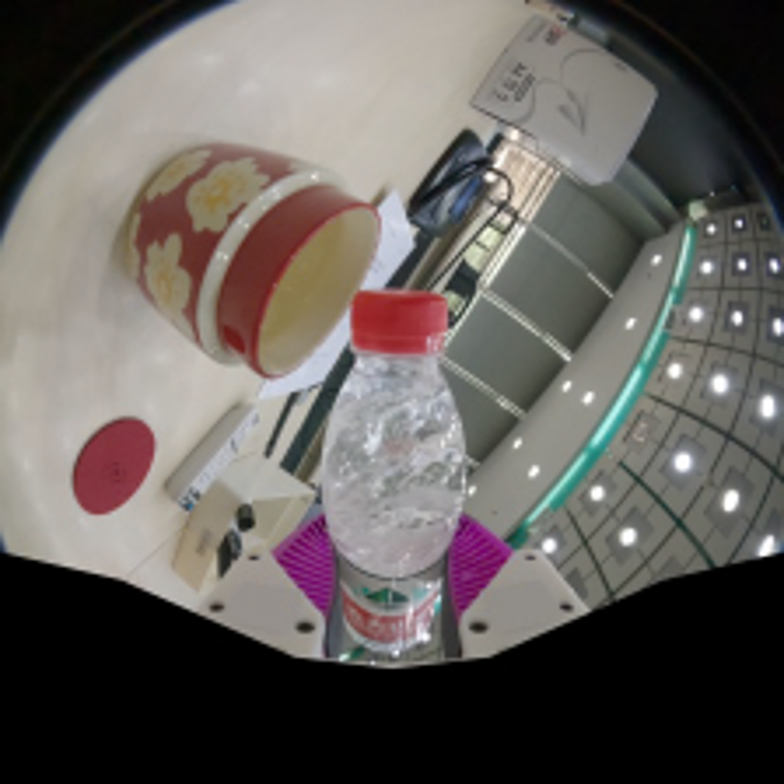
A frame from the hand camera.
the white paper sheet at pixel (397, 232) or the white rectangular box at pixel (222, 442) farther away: The white paper sheet
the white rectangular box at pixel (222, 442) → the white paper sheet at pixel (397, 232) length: 13.5 in
